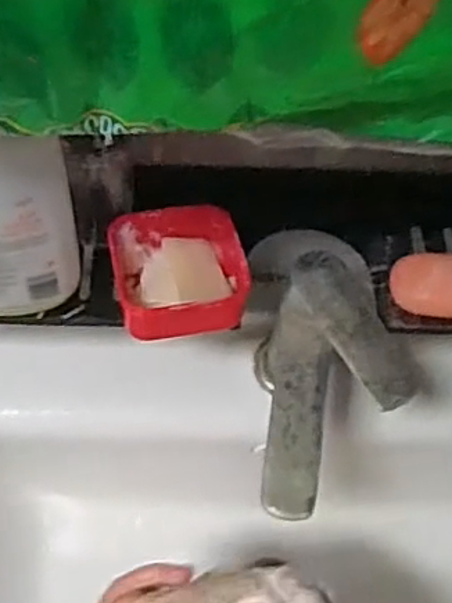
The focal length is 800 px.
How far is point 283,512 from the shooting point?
1.693 feet

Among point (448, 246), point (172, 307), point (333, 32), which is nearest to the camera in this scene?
point (333, 32)

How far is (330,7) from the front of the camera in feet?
0.800

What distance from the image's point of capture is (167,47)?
26.2 centimetres

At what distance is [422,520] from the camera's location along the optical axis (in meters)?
0.784

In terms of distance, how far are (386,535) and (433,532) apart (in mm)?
44

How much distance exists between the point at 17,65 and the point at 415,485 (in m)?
0.631

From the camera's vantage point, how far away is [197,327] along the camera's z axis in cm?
52.5

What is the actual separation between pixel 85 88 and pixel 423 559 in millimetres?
639

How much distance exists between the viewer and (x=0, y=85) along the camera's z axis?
0.275 m

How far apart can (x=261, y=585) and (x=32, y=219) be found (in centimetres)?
26.6

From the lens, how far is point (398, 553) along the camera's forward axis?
78.9 centimetres

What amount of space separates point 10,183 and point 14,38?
20.2 cm

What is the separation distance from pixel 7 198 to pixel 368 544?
52.4 centimetres

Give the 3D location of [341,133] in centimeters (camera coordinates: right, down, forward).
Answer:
(5.0, -7.3, 35.1)

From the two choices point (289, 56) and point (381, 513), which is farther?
point (381, 513)

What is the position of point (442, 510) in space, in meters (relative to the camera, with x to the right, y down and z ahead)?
(0.204, 0.197, 0.778)

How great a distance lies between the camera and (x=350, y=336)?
0.536 meters

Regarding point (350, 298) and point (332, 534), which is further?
point (332, 534)

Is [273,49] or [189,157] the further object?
[189,157]

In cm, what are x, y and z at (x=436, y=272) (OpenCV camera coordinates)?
(14.3, -2.0, 55.5)

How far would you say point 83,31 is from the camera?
0.255 meters

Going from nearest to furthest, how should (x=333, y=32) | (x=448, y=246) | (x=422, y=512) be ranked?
(x=333, y=32) < (x=448, y=246) < (x=422, y=512)
